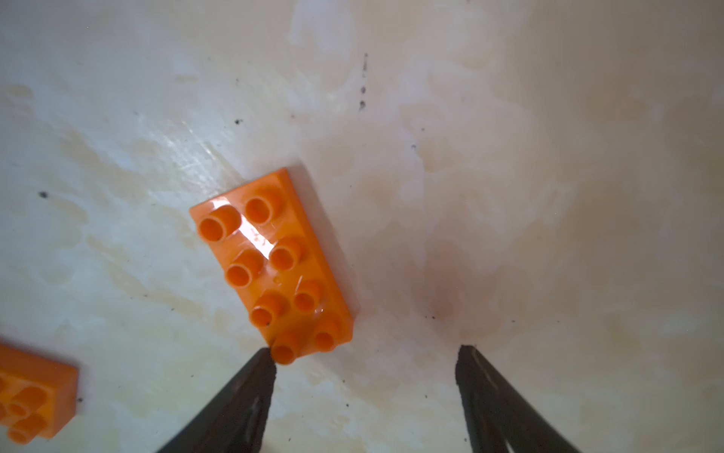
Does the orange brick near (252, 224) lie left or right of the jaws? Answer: Easy: left.
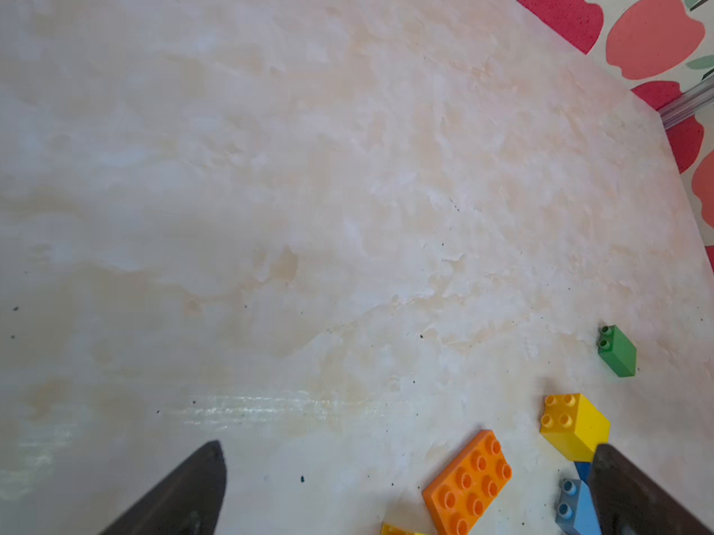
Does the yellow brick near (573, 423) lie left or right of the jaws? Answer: Easy: right.
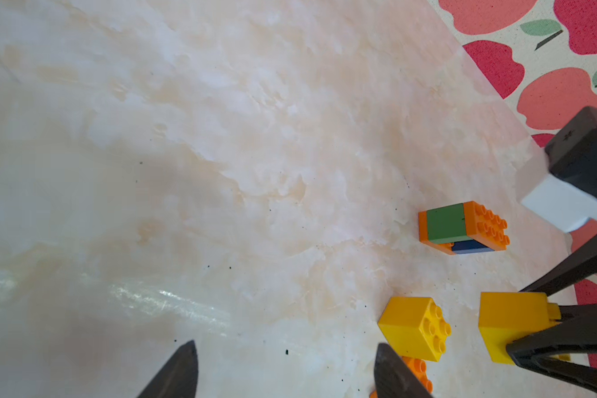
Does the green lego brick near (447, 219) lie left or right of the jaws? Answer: Easy: right.
